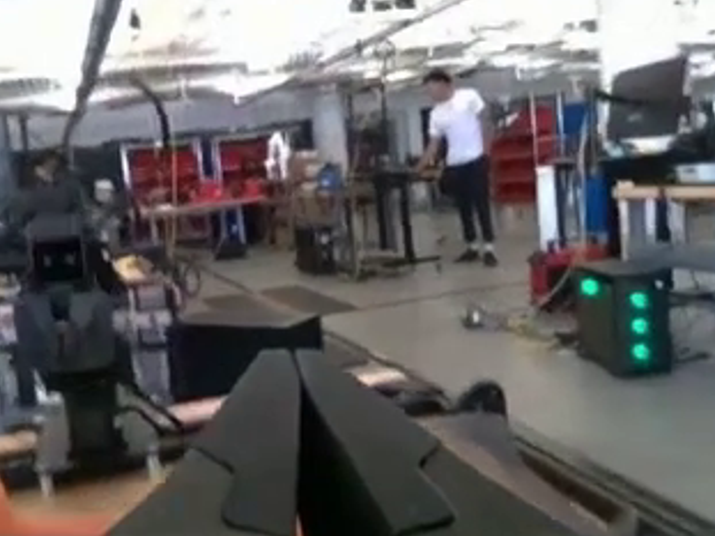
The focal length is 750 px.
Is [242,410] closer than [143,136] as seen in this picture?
Yes

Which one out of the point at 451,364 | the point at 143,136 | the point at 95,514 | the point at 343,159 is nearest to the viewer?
the point at 95,514

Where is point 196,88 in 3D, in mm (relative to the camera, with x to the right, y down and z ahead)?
(-1140, -1268, 5135)

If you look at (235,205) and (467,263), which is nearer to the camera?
(235,205)

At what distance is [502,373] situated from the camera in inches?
149.86

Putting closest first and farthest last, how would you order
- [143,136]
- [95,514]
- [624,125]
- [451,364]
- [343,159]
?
[95,514] → [451,364] → [624,125] → [143,136] → [343,159]

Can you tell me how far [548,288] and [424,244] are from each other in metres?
1.394

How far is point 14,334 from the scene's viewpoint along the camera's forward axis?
1.893 feet

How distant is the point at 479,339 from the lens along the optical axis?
4.423 meters

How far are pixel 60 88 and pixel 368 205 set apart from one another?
242.3 cm

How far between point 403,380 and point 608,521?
0.349 m

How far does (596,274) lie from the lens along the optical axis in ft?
12.554

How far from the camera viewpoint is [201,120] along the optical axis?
527.1cm

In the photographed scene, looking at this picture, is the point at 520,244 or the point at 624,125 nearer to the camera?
the point at 624,125

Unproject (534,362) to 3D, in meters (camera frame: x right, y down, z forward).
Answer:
(0.857, 0.471, 3.952)

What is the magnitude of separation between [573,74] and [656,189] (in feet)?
6.744

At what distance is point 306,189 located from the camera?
559.9 centimetres

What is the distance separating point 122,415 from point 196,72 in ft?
15.453

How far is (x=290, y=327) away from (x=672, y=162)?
2481 millimetres

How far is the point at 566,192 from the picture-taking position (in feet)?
17.173

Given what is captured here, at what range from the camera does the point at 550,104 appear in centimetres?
582.4

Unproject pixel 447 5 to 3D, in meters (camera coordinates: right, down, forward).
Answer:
(0.589, -1.808, 5.313)

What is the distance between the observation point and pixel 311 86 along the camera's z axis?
17.892 ft
